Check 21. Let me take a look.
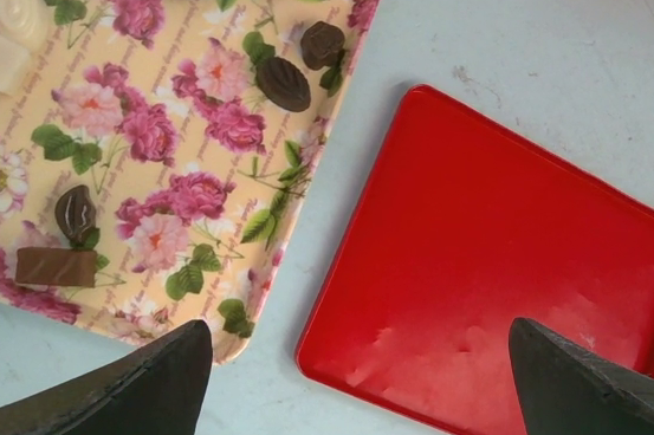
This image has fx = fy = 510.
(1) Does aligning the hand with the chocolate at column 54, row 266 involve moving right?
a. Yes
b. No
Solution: b.
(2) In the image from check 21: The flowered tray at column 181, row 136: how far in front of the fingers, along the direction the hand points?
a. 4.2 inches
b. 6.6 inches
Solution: b.
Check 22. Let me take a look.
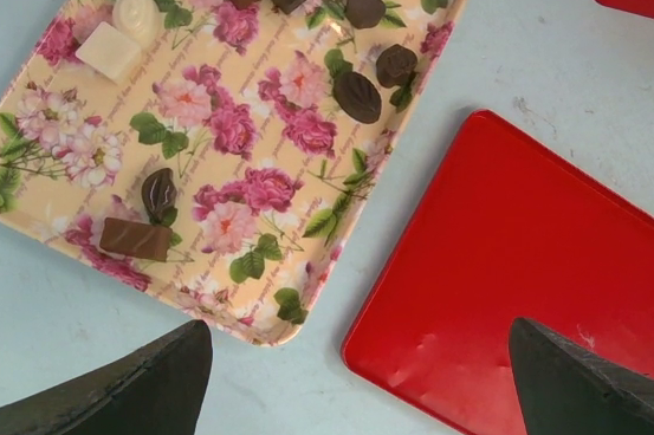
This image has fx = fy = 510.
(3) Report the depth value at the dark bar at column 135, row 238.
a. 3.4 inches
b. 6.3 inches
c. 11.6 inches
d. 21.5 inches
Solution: c.
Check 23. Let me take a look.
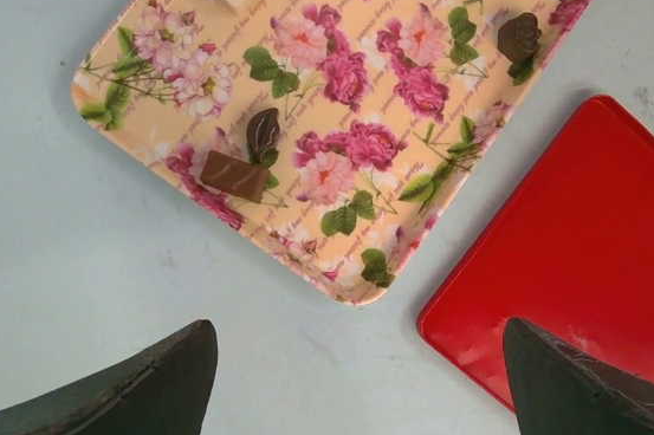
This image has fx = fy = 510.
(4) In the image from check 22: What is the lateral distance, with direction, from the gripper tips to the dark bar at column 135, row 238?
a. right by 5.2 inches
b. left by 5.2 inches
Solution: b.
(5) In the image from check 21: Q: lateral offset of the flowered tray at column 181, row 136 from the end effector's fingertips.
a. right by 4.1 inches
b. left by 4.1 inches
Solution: b.
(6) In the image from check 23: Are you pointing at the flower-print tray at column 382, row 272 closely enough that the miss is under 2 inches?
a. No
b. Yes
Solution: a.
